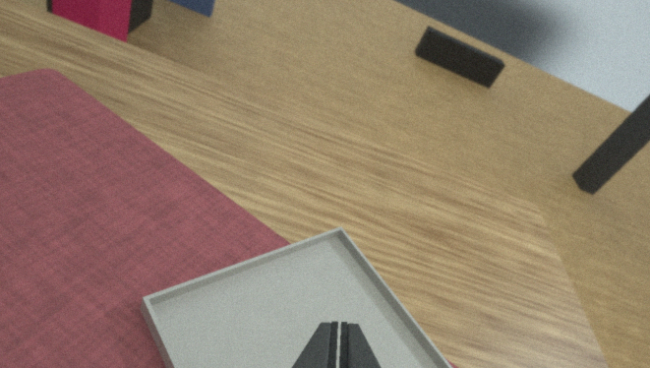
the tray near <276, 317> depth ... 0.27 m
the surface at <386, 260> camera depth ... 0.35 m
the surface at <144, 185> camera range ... 0.31 m
